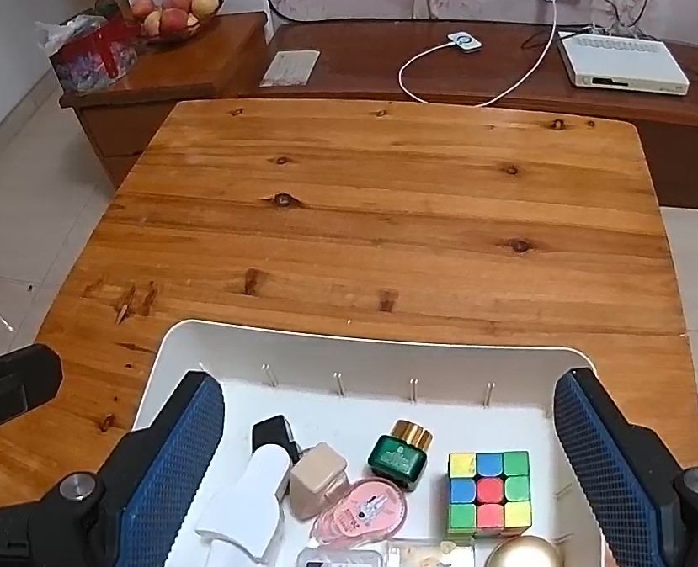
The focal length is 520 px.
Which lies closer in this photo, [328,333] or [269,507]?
[269,507]

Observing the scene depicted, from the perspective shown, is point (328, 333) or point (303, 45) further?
point (303, 45)

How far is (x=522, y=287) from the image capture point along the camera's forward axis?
454 mm

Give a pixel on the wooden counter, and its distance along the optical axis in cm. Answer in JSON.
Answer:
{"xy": [384, 200], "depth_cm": 53.9}

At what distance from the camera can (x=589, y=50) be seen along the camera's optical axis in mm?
1109

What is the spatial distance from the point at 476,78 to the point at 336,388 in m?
0.98

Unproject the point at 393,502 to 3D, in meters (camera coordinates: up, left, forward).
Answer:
(-0.154, -0.029, 0.342)

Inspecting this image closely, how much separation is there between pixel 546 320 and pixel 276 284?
0.814ft

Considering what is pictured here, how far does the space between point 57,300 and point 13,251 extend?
1288 millimetres

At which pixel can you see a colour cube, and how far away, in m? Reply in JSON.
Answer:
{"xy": [489, 492], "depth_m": 0.303}

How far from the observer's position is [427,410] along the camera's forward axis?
0.40m

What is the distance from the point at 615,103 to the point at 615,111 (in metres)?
0.02

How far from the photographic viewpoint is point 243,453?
0.39 metres

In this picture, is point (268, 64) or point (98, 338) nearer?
point (98, 338)

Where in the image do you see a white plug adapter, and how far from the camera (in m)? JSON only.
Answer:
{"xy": [241, 520], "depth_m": 0.318}

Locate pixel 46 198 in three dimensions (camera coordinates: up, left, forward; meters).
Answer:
(0.282, 1.098, 1.632)

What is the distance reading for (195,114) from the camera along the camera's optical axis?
67.9 centimetres

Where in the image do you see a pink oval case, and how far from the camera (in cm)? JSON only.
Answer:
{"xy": [363, 516], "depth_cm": 33.8}

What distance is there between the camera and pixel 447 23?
1330 millimetres

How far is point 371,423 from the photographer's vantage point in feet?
1.30

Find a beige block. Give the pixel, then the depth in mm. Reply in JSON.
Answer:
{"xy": [318, 474], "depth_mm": 320}

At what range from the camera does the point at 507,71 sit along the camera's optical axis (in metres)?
1.14

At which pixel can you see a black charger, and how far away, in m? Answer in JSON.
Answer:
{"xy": [272, 431], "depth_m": 0.378}
